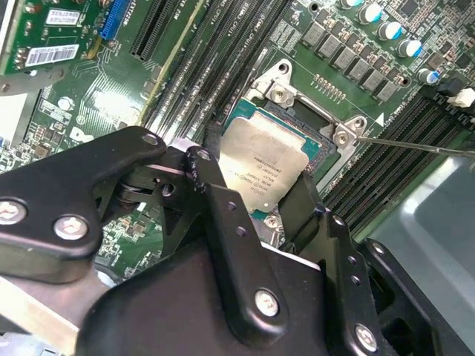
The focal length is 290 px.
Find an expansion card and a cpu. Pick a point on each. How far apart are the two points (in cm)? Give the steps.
Expansion card: pixel (51, 45), depth ≈ 10.9 cm
Cpu: pixel (270, 159), depth ≈ 13.9 cm
Difference in the image plane ≈ 9.5 cm
Depth difference = 13.9 - 10.9 = 3.0 cm
Distance = √(difference in the image plane² + depth difference²) = √(9.5² + 3.0²) = 10.0 cm
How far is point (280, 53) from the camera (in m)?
0.158
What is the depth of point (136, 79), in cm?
16.3
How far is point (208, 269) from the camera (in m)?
0.070
